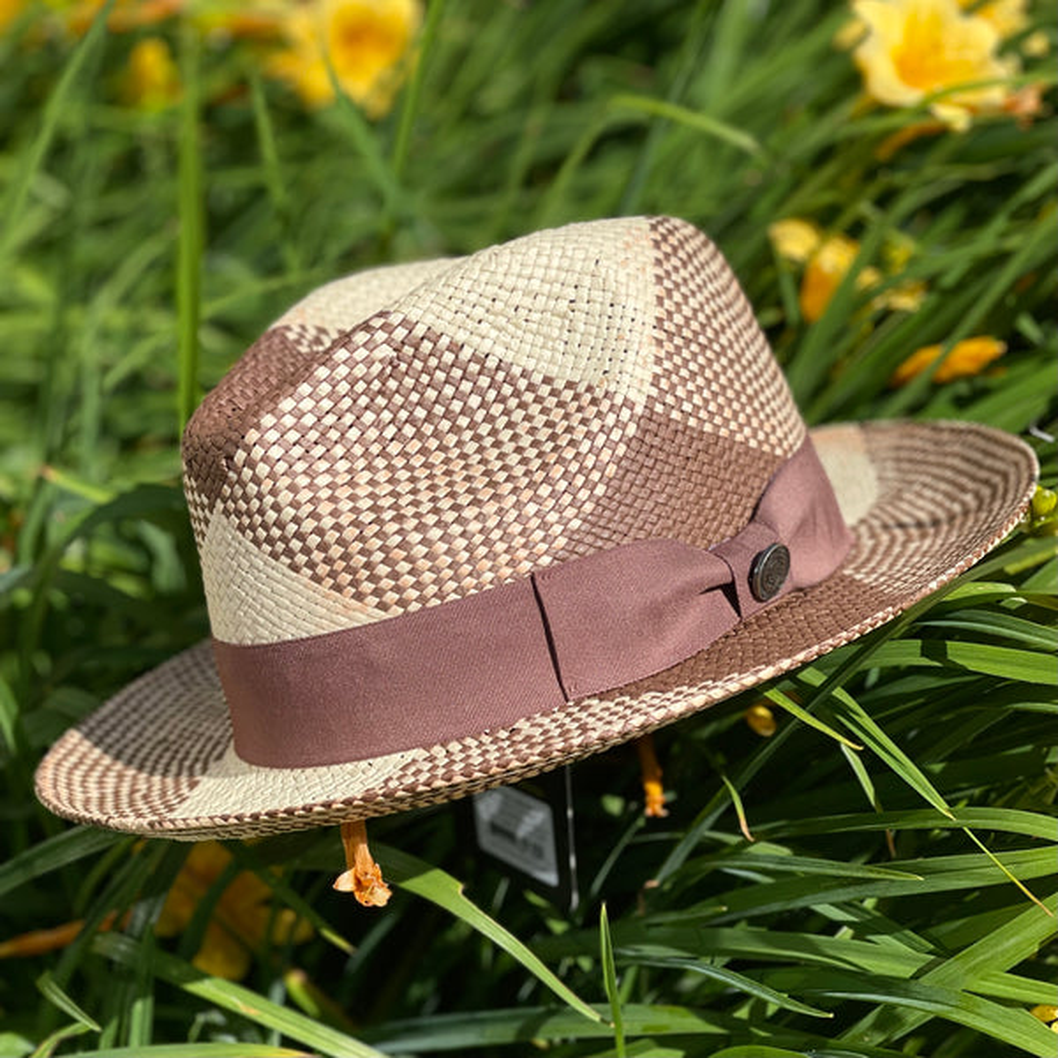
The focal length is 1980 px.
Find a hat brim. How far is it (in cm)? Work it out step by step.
Position in the image: (884, 577)
Edges: (66, 817), (1025, 506)
Apparent size = √((1025 - 66)² + (817 - 506)²) = 1008 px
Real size ≈ 30.9 cm
Distance from the camera = focal length · real size / apparent size = 1980 · 30.9 / 1008 = 60.7 cm
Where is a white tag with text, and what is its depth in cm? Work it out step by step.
Position in the image: (517, 831)
Edges: (484, 794), (558, 882)
Apparent size = √((558 - 484)² + (882 - 794)²) = 115 px
Real size ≈ 3.8 cm
Distance from the camera = focal length · real size / apparent size = 1980 · 3.8 / 115 = 65.4 cm
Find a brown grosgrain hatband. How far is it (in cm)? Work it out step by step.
Position in the image: (526, 635)
Edges: (235, 736), (849, 535)
Apparent size = √((849 - 235)² + (736 - 535)²) = 646 px
Real size ≈ 18.5 cm
Distance from the camera = focal length · real size / apparent size = 1980 · 18.5 / 646 = 56.7 cm
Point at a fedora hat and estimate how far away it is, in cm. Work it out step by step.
Position in the image: (510, 535)
Edges: (37, 774), (1011, 436)
Apparent size = √((1011 - 37)² + (774 - 436)²) = 1031 px
Real size ≈ 30.1 cm
Distance from the camera = focal length · real size / apparent size = 1980 · 30.1 / 1031 = 57.8 cm
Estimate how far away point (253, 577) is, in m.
0.580
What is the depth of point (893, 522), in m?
0.654
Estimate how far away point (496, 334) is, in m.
0.587
